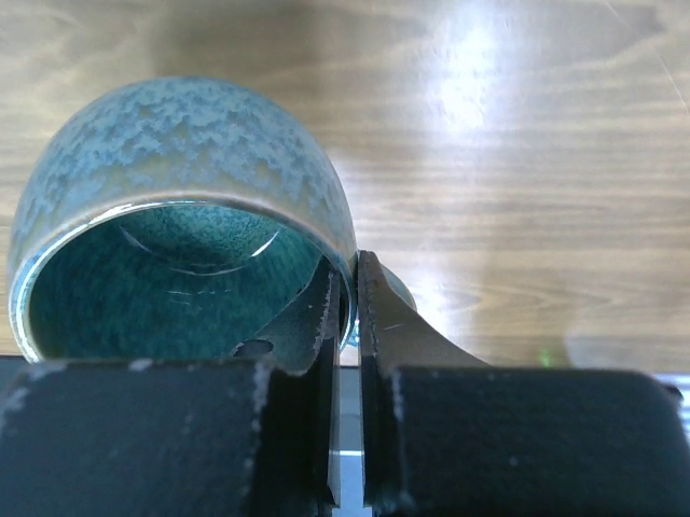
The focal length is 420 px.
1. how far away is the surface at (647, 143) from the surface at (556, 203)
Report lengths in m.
0.057
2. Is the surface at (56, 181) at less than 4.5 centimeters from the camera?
No
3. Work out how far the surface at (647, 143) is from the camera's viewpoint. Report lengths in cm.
23.4
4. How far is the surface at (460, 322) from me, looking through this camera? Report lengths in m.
0.293
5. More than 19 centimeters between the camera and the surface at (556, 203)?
Yes
